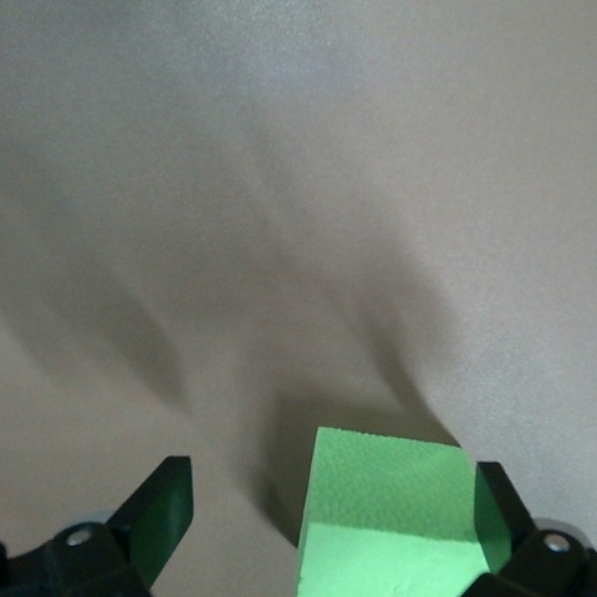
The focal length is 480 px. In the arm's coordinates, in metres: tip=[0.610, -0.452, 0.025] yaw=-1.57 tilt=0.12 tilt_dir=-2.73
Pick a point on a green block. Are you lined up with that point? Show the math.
Green block: pixel (386, 510)
Going straight down, the gripper lands at: (334, 486)
Gap right in the picture: about 0.017 m
Gap up in the picture: about -0.001 m
Picture right, in the arm's axes = (cos(yaw), sin(yaw)) = (cos(-1.57), sin(-1.57)) = (0.001, -1.000)
Picture up, in the arm's axes = (-sin(yaw), cos(yaw)) = (1.000, 0.001)
Move = gap right * picture right + gap up * picture up = 0.017 * (0.001, -1.000) + (-0.001) * (1.000, 0.001) = (-0.001, -0.017) m
New position = tip + move = (0.610, -0.452) + (-0.001, -0.017) = (0.609, -0.469) m
Length of the move = sqrt((-0.001)^2 + (-0.017)^2) = 0.017 m
Lined up (within 0.02 m)? 0.017 < 0.02, so yes
